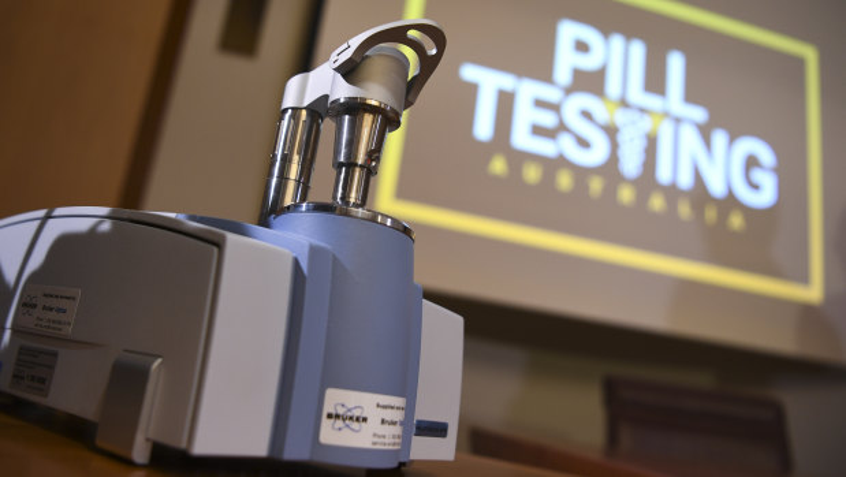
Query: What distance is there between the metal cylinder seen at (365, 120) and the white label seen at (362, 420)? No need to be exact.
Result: 0.18m
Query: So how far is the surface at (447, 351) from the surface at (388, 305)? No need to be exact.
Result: 0.09m
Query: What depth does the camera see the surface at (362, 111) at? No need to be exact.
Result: 0.60m
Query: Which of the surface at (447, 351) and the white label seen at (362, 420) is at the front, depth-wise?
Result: the white label seen at (362, 420)
